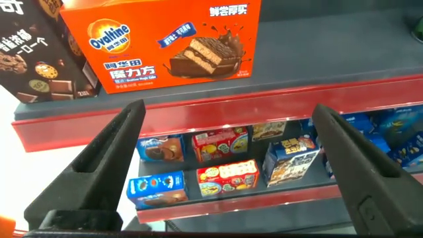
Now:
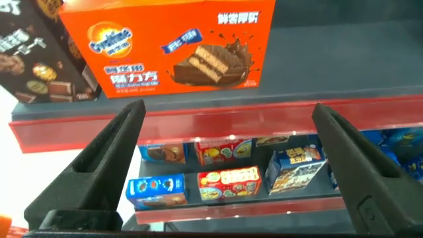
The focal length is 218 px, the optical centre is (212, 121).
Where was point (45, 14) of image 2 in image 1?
[47, 14]
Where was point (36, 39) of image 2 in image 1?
[38, 37]
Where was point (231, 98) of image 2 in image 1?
[226, 88]
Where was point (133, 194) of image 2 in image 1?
[134, 193]
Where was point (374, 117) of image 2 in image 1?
[360, 100]
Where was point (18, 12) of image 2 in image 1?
[21, 12]
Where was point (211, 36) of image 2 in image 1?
[204, 28]
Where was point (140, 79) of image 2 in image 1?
[138, 74]
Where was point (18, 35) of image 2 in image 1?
[22, 34]
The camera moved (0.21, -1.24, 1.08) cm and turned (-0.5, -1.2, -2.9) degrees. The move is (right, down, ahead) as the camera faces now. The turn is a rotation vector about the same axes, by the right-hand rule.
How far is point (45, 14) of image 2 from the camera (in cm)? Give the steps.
Same point in image 1: (47, 14)
Lens distortion: small
With the camera's turn undone = (47, 14) rotated by (0.5, 1.2, 2.9) degrees = (59, 5)
Disparity in x = 59 - 45 = 14 px
Pixels from centre = 59 - 212 = -153 px
Depth = (focal length × move right - pixels from centre × move ahead) / disparity = (218 × 0.21 - (-153) × 1.08) / 14 = (45.78 - (-165.24)) / 14 = 211.02 / 14 = 15.1 cm
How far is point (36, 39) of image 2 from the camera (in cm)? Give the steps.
Same point in image 1: (38, 37)
Lens distortion: small
With the camera's turn undone = (38, 37) rotated by (0.5, 1.2, 2.9) degrees = (49, 28)
Disparity in x = 49 - 36 = 13 px
Pixels from centre = 49 - 212 = -163 px
Depth = (focal length × move right - pixels from centre × move ahead) / disparity = (218 × 0.21 - (-163) × 1.08) / 13 = (45.78 - (-176.04)) / 13 = 221.82 / 13 = 17.1 cm
